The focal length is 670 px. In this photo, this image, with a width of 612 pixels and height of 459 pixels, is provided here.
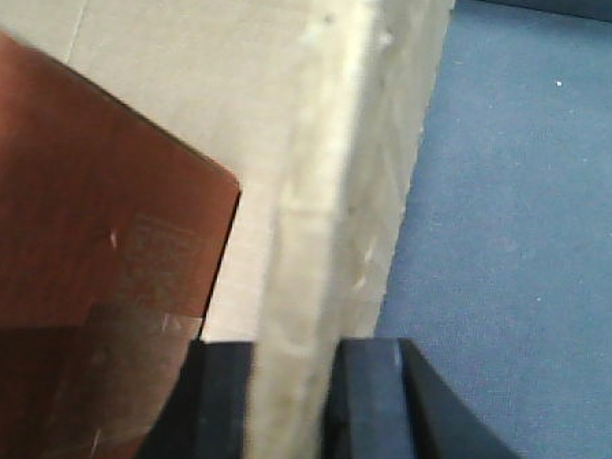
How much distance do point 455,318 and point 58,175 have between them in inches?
17.36

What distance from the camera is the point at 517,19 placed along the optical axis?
76.3 centimetres

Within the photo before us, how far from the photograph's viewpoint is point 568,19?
0.76 meters

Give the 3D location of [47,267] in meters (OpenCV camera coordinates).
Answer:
(-0.055, 0.008, 0.144)

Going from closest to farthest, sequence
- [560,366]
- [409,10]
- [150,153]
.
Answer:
[409,10], [150,153], [560,366]

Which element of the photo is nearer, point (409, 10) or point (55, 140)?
point (409, 10)

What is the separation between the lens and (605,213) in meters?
0.57

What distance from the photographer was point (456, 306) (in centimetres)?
54.5

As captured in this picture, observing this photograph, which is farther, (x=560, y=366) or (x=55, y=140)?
(x=560, y=366)

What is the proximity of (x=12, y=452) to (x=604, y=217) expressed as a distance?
1.737 ft

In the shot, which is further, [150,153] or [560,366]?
[560,366]

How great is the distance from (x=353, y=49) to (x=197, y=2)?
230 millimetres

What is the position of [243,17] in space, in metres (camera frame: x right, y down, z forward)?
(-0.027, -0.092, 0.288)

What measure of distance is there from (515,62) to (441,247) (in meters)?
0.25

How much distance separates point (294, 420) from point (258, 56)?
0.737 ft

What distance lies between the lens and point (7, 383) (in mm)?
140

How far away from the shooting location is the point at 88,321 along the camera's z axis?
16.7cm

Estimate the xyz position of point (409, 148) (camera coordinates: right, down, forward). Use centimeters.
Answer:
(2.7, -2.1, 17.3)

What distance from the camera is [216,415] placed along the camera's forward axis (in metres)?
0.09

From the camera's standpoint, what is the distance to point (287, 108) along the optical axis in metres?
0.28

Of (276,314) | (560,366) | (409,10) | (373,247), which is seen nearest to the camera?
(276,314)

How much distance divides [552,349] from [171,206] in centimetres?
41.4

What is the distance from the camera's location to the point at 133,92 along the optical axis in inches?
11.37
